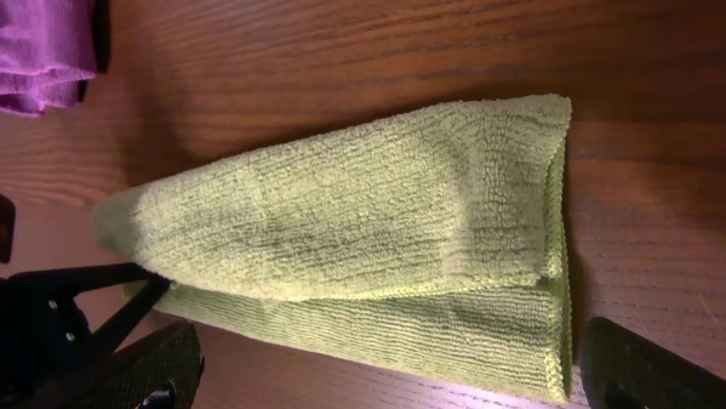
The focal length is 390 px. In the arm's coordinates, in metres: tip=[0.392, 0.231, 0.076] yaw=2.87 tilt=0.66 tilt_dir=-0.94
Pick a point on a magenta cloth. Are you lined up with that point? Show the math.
Magenta cloth: pixel (46, 44)
Spot straight below the gripper: (468, 295)
Offset right in the image ~ -0.331 m
Offset up in the image ~ 0.149 m
Image right, in the arm's axes = (cos(yaw), sin(yaw)) = (cos(2.87), sin(2.87)) = (-0.963, 0.268)
Image up, in the arm's axes = (-sin(yaw), cos(yaw)) = (-0.268, -0.963)
Move = offset right * image right + offset up * image up = -0.331 * (-0.963, 0.268) + 0.149 * (-0.268, -0.963) = (0.279, -0.232) m
Goal = tip + move = (0.392, 0.231) + (0.279, -0.232) = (0.671, -0.001) m
Length of the move = sqrt(0.279**2 + (-0.232)**2) = 0.363 m
Lined up (within 0.02 m)? 0.363 >= 0.02, so no
